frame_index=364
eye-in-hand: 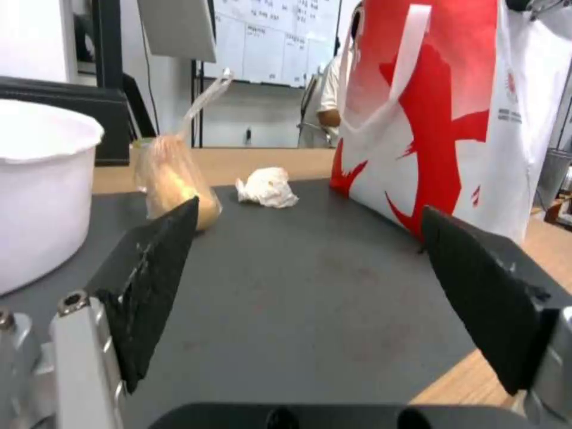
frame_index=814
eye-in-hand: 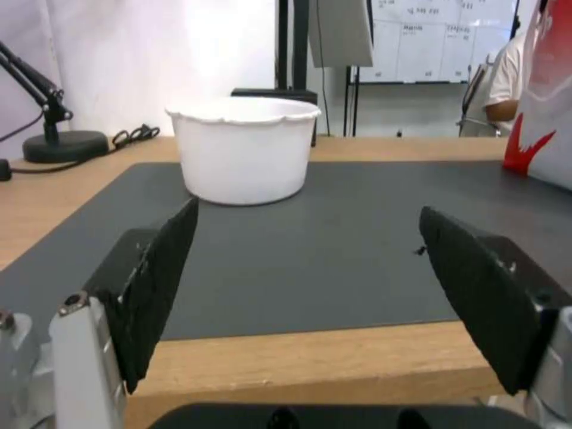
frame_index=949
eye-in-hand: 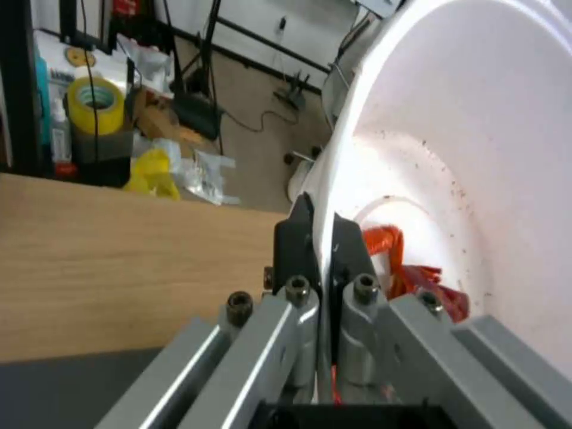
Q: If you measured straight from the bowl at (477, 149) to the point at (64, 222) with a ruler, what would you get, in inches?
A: 23.0 inches
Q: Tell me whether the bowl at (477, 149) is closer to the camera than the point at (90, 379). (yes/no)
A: yes
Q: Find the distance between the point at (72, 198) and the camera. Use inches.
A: 20.0 inches
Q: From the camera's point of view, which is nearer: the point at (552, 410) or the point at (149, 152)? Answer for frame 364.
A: the point at (552, 410)
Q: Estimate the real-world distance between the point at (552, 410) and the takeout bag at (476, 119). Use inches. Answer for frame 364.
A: 13.8 inches
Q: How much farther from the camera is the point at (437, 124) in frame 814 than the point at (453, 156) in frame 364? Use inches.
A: 112.6 inches
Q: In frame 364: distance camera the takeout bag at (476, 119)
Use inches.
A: 13.8 inches
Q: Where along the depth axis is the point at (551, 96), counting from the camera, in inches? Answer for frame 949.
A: 7.3 inches
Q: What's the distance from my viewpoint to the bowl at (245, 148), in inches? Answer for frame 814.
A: 14.2 inches
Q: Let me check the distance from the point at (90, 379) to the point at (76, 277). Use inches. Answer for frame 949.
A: 5.0 inches
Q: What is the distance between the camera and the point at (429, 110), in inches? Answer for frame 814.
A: 124.6 inches
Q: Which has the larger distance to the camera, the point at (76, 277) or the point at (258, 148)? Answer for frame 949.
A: the point at (258, 148)
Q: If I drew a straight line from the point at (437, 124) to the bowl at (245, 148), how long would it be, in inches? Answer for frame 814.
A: 135.1 inches
